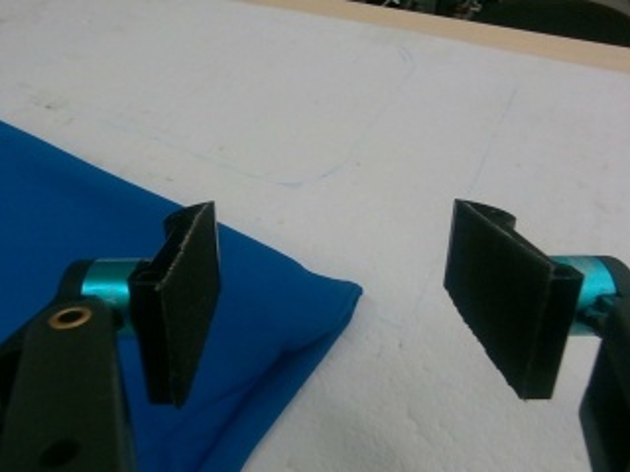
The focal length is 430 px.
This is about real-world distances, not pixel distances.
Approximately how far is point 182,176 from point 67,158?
3.08 inches

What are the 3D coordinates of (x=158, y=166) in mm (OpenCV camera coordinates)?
(-98, -43, 261)

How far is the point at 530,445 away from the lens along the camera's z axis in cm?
15.5

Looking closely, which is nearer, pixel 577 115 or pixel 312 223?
pixel 312 223

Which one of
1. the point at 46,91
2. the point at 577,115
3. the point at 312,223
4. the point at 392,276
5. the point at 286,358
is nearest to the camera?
the point at 286,358

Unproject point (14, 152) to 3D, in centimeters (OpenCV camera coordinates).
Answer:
(-19.6, -5.5, 26.7)

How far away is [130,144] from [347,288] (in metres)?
0.180

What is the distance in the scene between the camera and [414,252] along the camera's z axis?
21.1 centimetres

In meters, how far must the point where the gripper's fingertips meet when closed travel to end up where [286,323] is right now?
0.074

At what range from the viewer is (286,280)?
0.626 feet

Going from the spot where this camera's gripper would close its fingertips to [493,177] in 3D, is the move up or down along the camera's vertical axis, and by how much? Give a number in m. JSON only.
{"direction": "up", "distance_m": 0.038}

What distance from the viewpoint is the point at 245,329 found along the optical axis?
0.175m

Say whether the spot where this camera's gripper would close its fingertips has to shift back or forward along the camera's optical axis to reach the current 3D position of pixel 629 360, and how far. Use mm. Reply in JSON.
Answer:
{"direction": "back", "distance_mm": 50}

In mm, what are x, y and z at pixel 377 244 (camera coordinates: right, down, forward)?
(30, 4, 214)

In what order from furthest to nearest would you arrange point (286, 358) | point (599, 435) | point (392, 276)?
point (392, 276), point (286, 358), point (599, 435)

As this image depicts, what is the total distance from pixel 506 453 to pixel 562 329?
0.324 feet

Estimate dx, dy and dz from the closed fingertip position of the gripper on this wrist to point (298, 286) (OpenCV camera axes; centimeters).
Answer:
(-1.0, 1.6, 7.7)

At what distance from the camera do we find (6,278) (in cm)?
20.7

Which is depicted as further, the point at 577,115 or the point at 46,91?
the point at 46,91

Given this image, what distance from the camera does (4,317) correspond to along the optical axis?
192 millimetres

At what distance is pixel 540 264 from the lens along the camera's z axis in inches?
3.03

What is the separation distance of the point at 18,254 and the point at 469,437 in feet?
0.750

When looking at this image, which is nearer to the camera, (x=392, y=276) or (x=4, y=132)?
(x=392, y=276)

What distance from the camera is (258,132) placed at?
277 millimetres

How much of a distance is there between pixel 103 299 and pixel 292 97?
0.832 feet

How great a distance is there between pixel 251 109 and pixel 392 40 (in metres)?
0.137

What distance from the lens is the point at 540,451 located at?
15.3 cm
